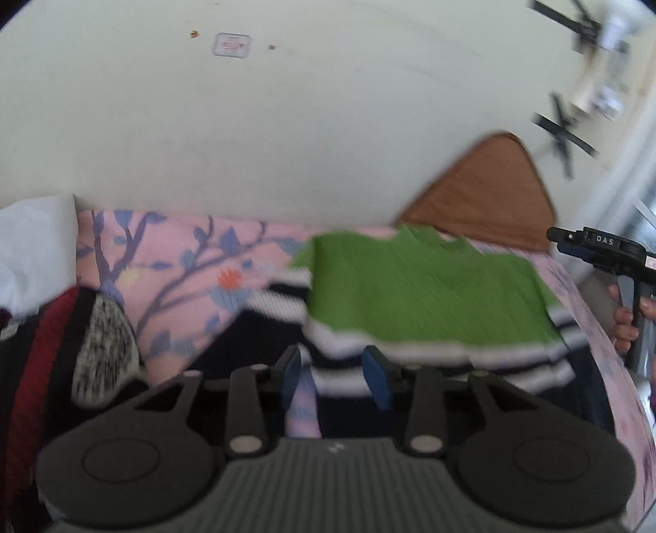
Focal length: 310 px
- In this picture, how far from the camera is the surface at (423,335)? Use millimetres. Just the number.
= 313
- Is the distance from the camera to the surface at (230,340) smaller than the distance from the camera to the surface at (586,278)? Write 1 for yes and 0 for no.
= 1
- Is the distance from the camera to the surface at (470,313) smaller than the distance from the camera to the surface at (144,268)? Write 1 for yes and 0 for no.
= 0
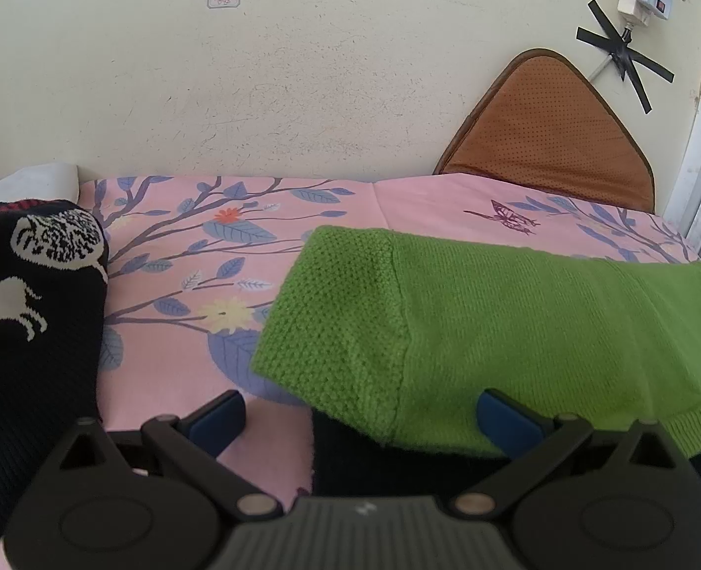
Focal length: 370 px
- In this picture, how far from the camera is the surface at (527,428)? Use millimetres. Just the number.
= 98
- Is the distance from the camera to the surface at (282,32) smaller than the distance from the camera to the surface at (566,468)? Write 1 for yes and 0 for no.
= 0
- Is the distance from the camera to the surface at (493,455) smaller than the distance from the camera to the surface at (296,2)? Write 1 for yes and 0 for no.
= 1
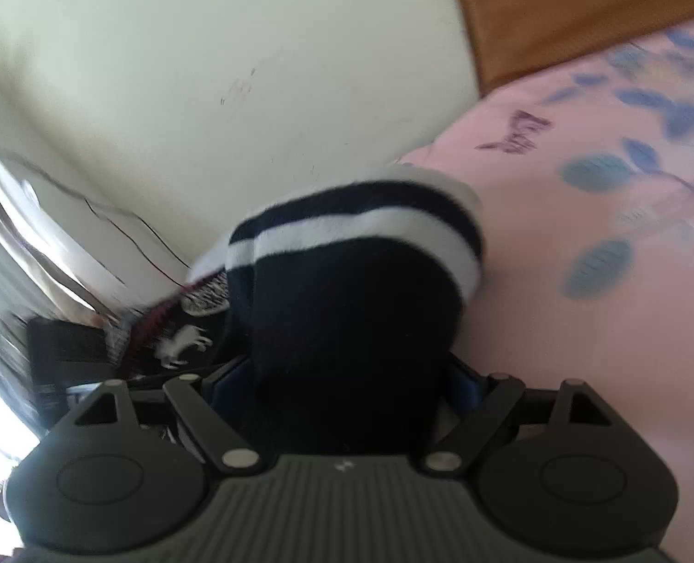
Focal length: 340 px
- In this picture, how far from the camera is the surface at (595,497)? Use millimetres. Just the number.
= 38
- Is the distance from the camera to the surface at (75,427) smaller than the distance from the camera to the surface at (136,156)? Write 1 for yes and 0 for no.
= 1
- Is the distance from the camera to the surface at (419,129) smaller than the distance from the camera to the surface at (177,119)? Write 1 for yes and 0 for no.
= 1
